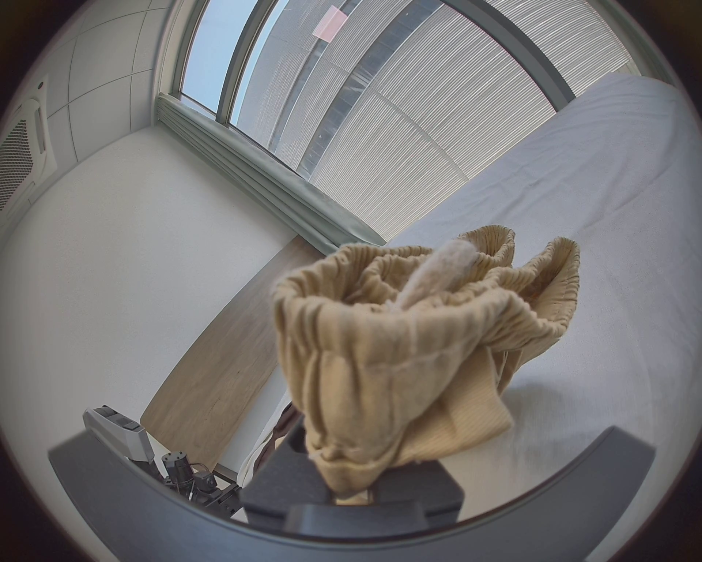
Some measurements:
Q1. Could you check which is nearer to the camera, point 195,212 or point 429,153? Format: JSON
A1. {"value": "point 429,153"}

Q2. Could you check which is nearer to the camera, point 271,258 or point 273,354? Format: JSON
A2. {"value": "point 273,354"}

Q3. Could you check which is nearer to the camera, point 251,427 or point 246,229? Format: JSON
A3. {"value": "point 251,427"}

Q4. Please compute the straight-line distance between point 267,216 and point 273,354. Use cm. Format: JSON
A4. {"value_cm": 93.8}

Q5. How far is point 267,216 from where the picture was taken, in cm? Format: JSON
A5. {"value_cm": 126.0}

